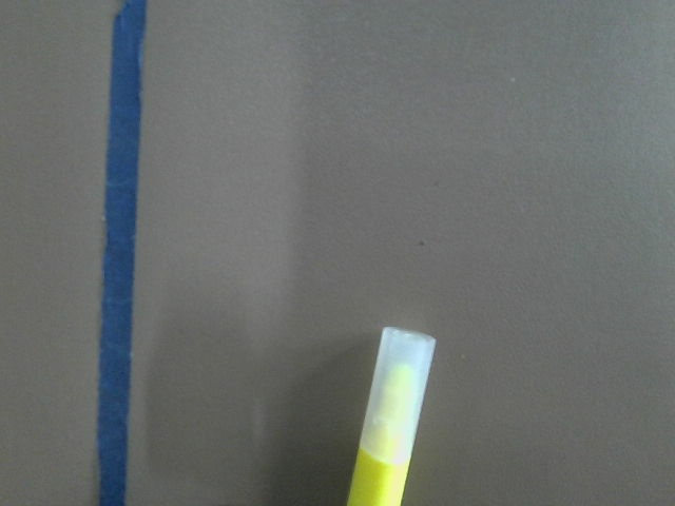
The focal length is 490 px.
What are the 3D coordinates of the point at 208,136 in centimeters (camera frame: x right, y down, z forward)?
(-4.0, -3.5, 15.1)

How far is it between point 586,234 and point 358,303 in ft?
0.241

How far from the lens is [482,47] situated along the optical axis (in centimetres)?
14.8

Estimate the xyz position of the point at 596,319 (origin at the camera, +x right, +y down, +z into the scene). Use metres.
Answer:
(0.080, 0.021, 0.151)

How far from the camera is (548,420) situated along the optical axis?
0.501 feet

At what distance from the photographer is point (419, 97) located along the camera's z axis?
0.149 m

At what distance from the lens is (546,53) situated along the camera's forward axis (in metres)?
0.147

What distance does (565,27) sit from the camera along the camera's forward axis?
0.147 meters

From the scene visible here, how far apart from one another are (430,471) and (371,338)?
46 mm

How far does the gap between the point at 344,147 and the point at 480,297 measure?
6.3 cm

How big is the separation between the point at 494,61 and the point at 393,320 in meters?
0.085

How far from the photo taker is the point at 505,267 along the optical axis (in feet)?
0.494

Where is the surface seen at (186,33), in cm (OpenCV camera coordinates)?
(-4.7, -6.7, 14.9)

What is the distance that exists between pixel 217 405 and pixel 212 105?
94 mm

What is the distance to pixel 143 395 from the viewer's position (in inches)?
6.08

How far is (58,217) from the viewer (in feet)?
0.500

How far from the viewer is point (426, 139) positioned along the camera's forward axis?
0.490 feet

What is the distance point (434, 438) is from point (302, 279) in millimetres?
65
